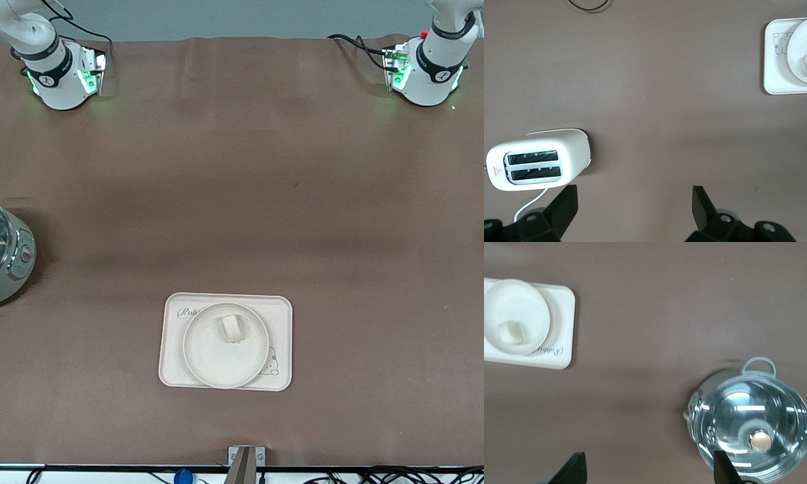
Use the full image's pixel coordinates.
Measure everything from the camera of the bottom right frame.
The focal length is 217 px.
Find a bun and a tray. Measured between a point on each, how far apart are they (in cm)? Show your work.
Bun: at (511, 332), depth ≈ 59.6 cm
Tray: at (560, 349), depth ≈ 59.6 cm
Offset across the image ≈ 14.6 cm
Depth offset = 59.6 − 59.6 = 0.0 cm
Total distance = √(offset across the image² + depth offset²) = √(14.6² + 0.0²) = 14.6 cm
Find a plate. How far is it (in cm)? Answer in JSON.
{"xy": [524, 301], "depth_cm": 58.9}
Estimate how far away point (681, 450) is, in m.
0.610
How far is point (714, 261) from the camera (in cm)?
54.7
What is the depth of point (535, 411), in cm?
62.3
